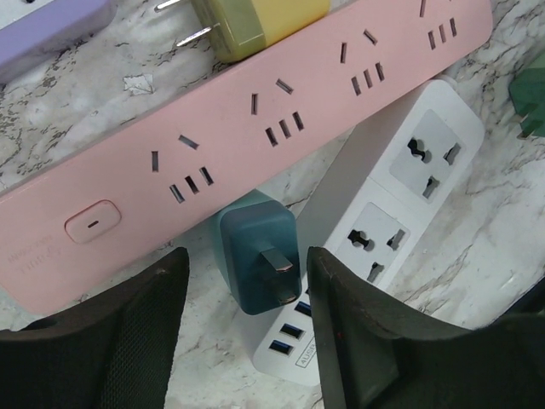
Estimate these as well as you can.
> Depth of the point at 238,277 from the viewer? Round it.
The camera is 14 cm from the point at 238,277.
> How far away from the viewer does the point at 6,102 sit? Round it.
The camera is 13 cm from the point at 6,102.
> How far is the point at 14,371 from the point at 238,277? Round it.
roughly 9 cm
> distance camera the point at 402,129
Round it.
I'd estimate 16 cm.
